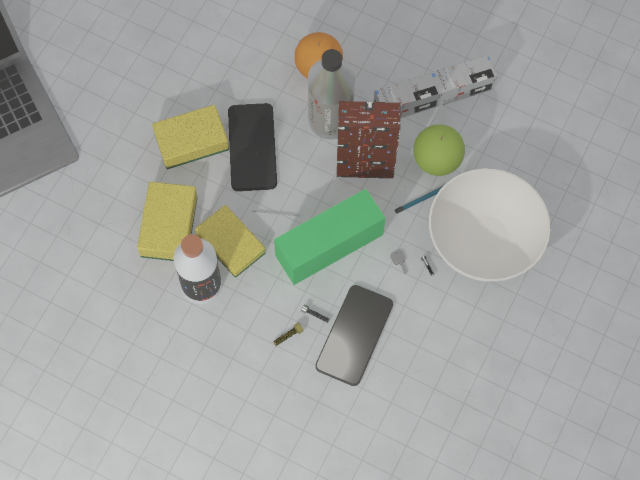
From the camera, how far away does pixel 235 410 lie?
1857 mm

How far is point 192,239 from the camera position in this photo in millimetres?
1773

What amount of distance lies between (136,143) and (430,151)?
45.9 centimetres

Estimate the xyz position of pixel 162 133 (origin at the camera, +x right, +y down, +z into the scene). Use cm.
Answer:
(-24.2, -16.4, 197.8)

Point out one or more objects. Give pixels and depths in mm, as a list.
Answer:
- sponge (166, 219): 1924 mm
- bottle (328, 92): 1882 mm

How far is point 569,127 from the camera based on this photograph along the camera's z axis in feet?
6.642

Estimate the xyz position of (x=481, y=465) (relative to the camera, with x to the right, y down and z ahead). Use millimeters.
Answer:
(229, 320, 1829)

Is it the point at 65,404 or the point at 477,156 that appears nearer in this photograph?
the point at 65,404

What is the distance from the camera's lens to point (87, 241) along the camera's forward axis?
76.82 inches

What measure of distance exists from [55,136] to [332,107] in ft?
1.444

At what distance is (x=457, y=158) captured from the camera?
194.3cm

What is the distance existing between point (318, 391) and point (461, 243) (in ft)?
1.033

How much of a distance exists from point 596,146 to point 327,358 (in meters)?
0.545

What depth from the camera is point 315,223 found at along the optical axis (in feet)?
6.198

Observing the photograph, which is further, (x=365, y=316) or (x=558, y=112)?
(x=558, y=112)

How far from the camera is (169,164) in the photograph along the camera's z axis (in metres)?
1.981

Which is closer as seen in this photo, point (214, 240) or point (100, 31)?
point (214, 240)

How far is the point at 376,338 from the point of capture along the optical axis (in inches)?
74.34
